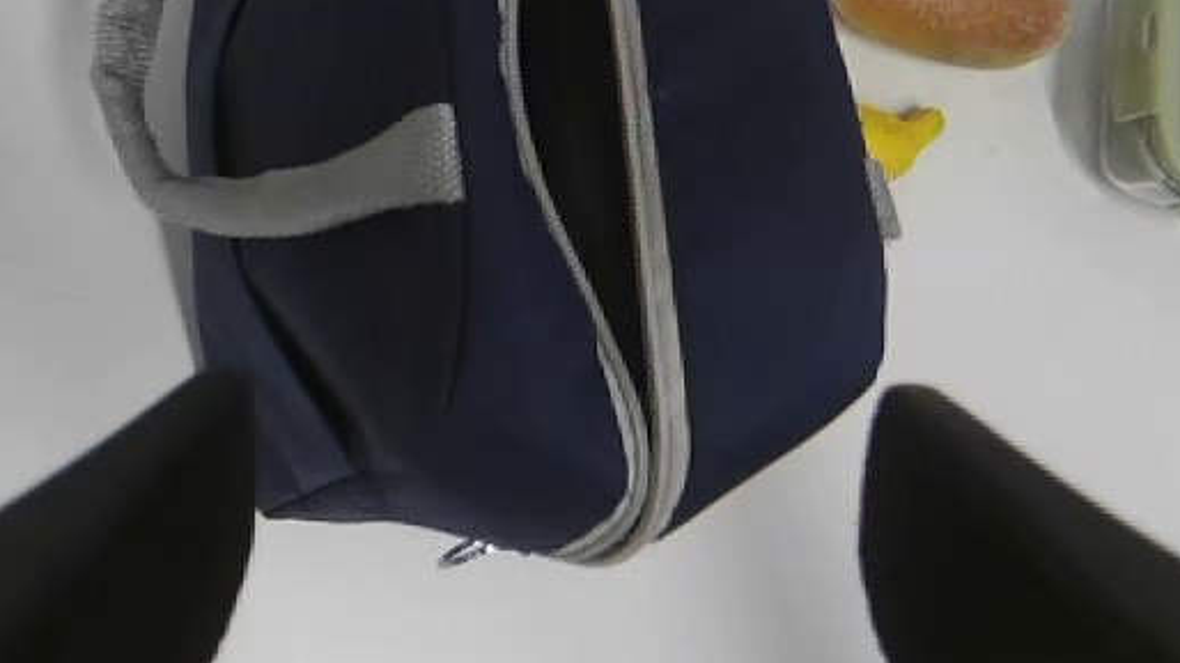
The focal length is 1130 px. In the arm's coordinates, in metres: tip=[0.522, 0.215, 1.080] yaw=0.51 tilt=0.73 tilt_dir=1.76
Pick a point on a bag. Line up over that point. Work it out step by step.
Bag: pixel (526, 207)
Spot straight below the gripper: (326, 542)
Offset right in the image ≈ 0.012 m
Offset up in the image ≈ 0.055 m
Image right, in the arm's axes = (cos(yaw), sin(yaw)) = (cos(0.51), sin(0.51)) = (0.873, 0.488)
Image up, in the arm's axes = (-sin(yaw), cos(yaw)) = (-0.488, 0.873)
Move = offset right × image right + offset up × image up = 0.012 × (0.873, 0.488) + 0.055 × (-0.488, 0.873) = (-0.016, 0.054) m
Goal = tip + move = (0.522, 0.215) + (-0.016, 0.054) = (0.506, 0.269) m
Distance to move = √((-0.016)² + 0.054²) = 0.056 m
Lined up before the move (within 0.02 m)? 0.056 ≥ 0.02, so no
